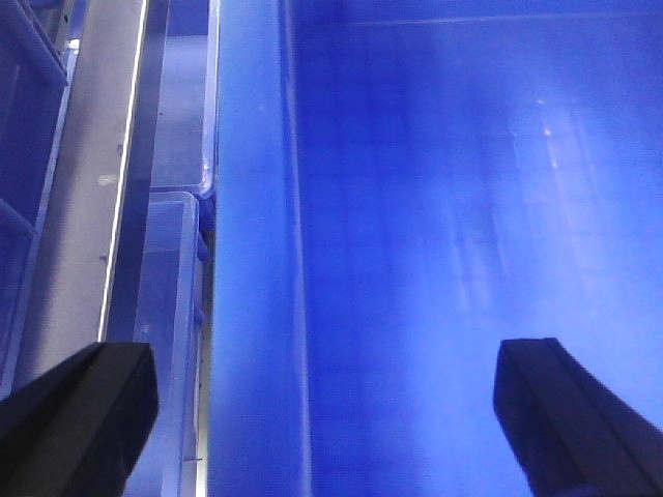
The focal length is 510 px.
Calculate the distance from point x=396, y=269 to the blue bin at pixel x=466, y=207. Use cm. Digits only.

5.4

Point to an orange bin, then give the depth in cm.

Can't see any orange bin

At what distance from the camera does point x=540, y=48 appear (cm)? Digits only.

31.9

